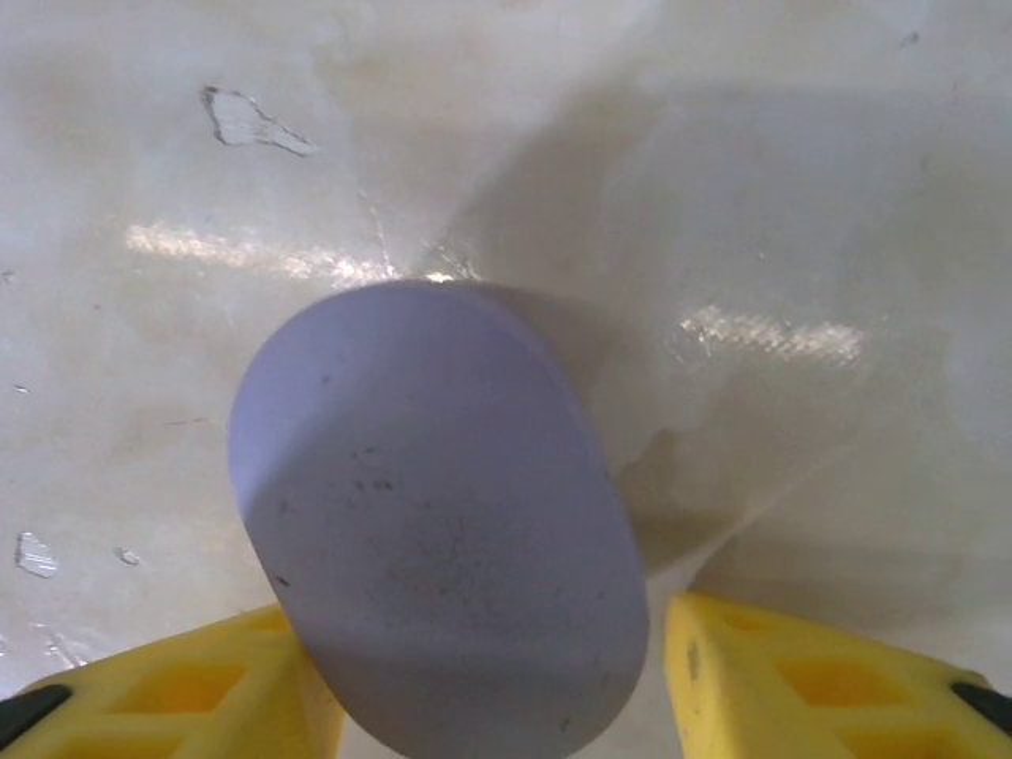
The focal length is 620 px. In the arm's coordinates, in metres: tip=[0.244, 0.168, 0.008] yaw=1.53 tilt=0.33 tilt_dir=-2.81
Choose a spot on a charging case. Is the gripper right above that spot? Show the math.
Charging case: at (435, 522)
Where the gripper would land: (510, 621)
Offset right in the picture: about -0.006 m
Offset up in the picture: about 0.024 m
Picture right, in the arm's axes = (cos(yaw), sin(yaw)) = (cos(1.53), sin(1.53)) = (0.041, 0.999)
Picture up, in the arm's axes = (-sin(yaw), cos(yaw)) = (-0.999, 0.041)
Move = offset right * picture right + offset up * picture up = -0.006 * (0.041, 0.999) + 0.024 * (-0.999, 0.041) = (-0.024, -0.005) m
Target = tip + move = (0.244, 0.168) + (-0.024, -0.005) = (0.220, 0.163) m
Distance to move = sqrt((-0.024)^2 + (-0.005)^2) = 0.025 m
Lined up (within 0.02 m)? 0.025 >= 0.02, so no
